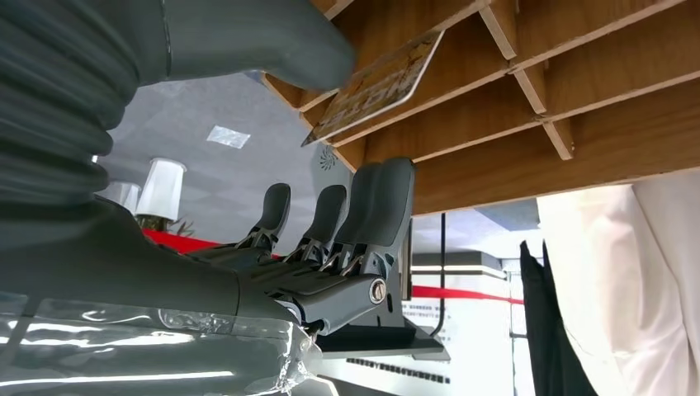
How far is it from the spot at [409, 52] over to the spot at [371, 86]? Give it in cm.
About 2.0 cm
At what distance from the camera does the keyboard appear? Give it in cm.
I can't see the keyboard here.
